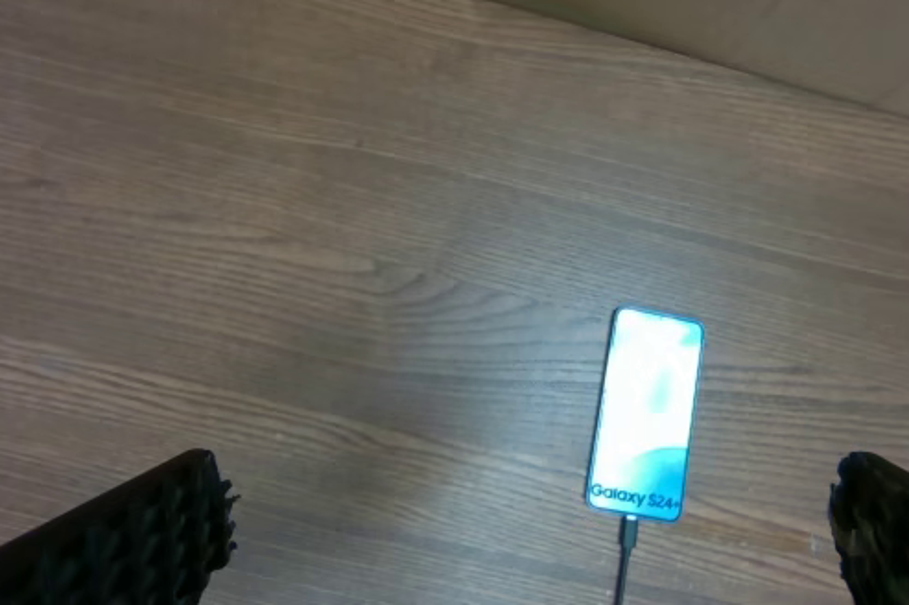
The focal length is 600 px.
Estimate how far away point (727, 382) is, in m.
0.494
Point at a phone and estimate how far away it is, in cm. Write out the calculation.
Pixel: (657, 340)
Opposite edges: (631, 514), (662, 313)
Size in the image = √((662 − 631)² + (514 − 313)²) = 203 px
Actual size ≈ 15.8 cm
Depth = focal length × actual size ÷ size in the image = 600 × 15.8 ÷ 203 = 46.7 cm
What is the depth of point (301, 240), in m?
0.474
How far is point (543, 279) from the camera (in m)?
0.492
